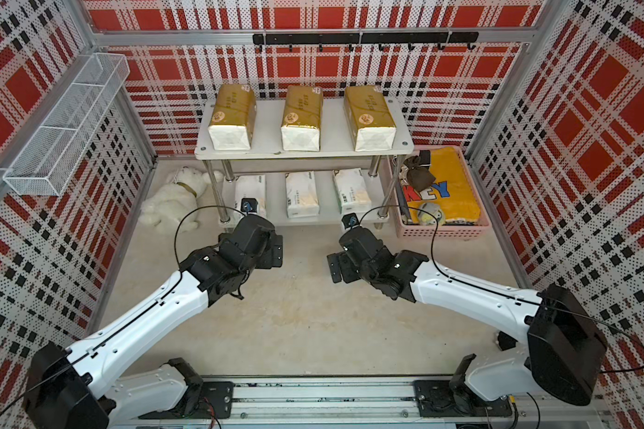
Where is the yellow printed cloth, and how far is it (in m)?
(452, 189), 1.034 m
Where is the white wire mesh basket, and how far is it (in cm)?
(61, 138), 74.7 cm
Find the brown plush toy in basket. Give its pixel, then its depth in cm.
(419, 177), 104.4 cm
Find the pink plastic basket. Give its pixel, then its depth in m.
(435, 196), 1.023 m
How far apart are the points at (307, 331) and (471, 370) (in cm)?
37.2
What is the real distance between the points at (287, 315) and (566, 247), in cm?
72.3
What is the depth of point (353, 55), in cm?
99.1
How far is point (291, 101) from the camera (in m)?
0.777
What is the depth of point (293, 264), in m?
0.971
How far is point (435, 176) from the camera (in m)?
1.074
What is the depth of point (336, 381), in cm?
78.1
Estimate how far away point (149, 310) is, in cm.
47.0
